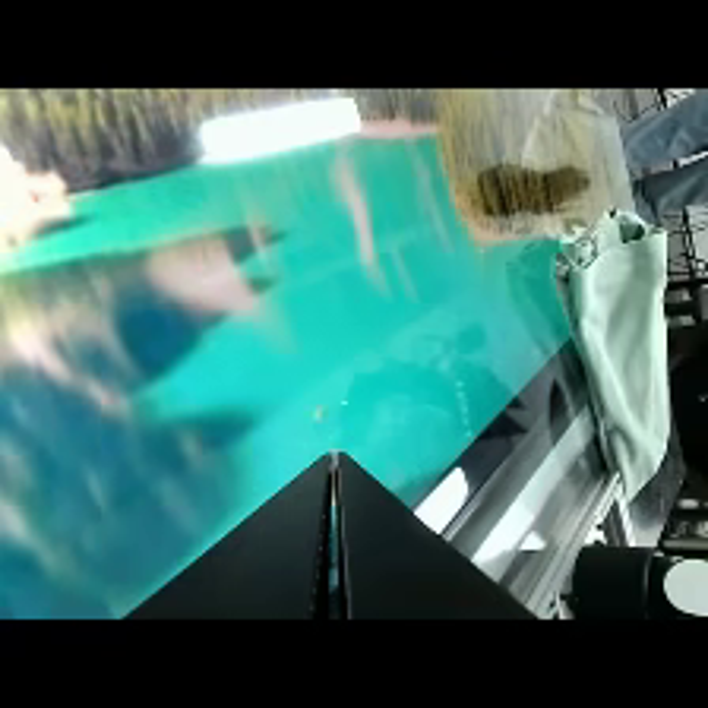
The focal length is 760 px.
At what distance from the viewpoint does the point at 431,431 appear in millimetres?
651

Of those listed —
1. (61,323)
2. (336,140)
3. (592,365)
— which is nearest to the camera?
(61,323)

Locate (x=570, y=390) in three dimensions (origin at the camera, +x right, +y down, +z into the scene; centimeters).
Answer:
(28.3, 2.8, 89.3)

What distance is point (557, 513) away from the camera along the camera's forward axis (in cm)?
82.4

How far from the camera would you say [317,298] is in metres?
0.55

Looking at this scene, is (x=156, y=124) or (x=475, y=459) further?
(x=475, y=459)

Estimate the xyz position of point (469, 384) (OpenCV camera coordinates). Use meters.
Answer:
(0.130, 0.016, 0.710)

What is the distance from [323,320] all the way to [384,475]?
0.13m

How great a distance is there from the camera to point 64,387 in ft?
1.25

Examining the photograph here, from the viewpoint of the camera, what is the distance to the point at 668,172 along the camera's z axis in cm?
252.9

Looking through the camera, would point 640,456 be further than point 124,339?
Yes

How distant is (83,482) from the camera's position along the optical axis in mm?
384

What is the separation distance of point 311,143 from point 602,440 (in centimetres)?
57.9

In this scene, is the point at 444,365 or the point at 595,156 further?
the point at 595,156

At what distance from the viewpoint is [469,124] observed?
0.77m

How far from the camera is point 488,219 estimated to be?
0.78m

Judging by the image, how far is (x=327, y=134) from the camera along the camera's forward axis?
0.58 meters

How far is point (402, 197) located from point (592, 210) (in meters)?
0.47

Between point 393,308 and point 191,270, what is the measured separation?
21.7 cm

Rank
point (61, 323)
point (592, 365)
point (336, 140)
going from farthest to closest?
1. point (592, 365)
2. point (336, 140)
3. point (61, 323)

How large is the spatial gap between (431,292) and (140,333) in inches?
12.68

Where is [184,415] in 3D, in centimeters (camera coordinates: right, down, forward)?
(-8.4, 2.8, 44.1)

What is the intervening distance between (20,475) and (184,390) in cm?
11.1
